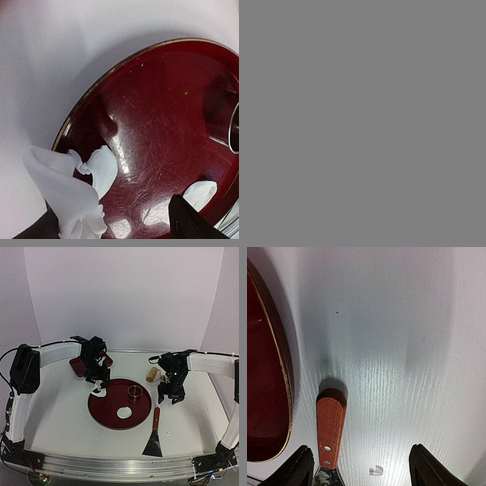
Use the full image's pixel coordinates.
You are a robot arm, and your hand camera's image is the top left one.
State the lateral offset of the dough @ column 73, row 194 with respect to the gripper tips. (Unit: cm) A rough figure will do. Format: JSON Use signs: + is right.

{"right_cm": -2}

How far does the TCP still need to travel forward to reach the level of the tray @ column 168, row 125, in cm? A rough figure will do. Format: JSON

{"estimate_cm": 8}

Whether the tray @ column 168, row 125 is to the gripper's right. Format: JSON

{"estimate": true}

